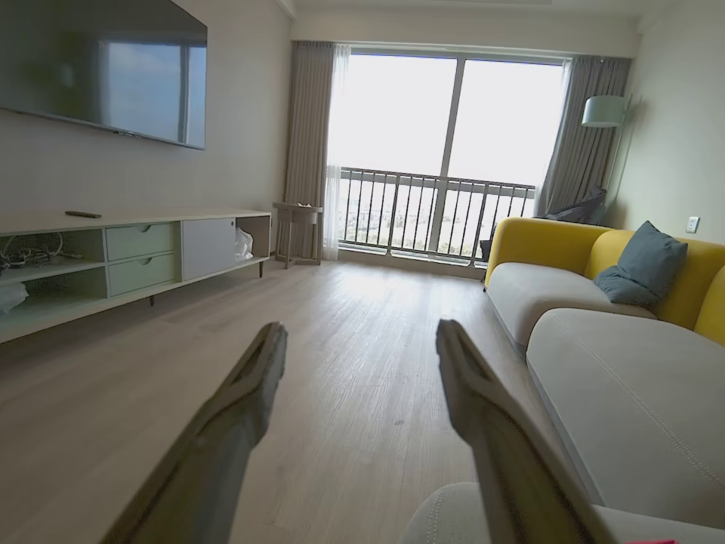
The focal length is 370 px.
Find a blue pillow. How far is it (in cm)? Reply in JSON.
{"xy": [638, 265], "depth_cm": 148.8}
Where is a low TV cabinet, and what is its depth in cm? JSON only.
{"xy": [64, 265], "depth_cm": 132.7}
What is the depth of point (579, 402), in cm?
96.7
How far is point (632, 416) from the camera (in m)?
0.740
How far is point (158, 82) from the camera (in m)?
1.904
